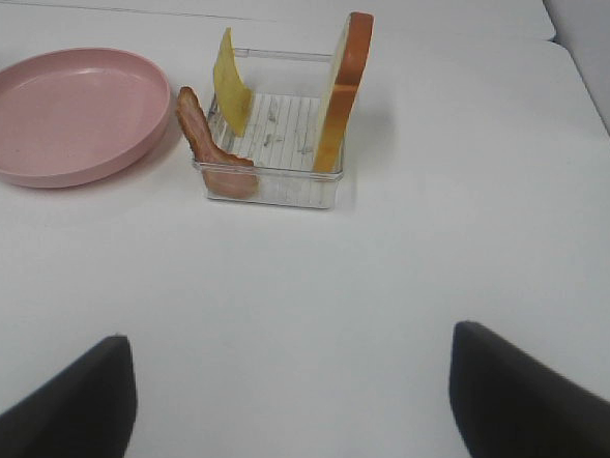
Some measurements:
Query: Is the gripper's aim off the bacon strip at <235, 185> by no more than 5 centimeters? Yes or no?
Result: no
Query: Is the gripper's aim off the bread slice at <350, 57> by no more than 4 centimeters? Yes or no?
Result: no
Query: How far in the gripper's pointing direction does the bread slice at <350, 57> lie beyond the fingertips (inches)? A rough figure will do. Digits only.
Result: 13
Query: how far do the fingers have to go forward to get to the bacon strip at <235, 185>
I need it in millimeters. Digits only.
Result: 346
